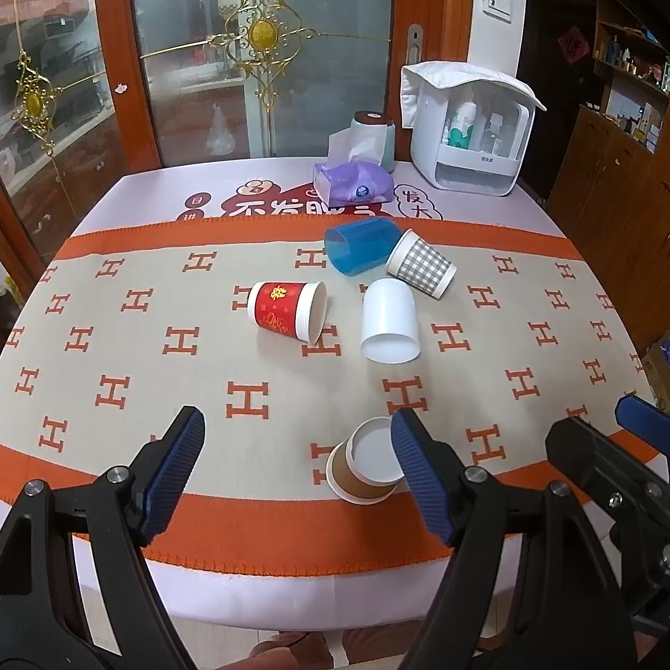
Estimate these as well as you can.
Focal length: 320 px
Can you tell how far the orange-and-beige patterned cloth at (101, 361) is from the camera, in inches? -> 14.6 inches
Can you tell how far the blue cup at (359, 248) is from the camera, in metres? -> 0.427 metres
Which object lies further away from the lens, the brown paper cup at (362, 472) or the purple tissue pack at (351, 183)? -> the purple tissue pack
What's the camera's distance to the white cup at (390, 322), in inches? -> 13.2 inches
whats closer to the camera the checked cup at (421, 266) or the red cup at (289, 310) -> the red cup
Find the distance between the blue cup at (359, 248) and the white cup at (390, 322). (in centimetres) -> 14.0 centimetres
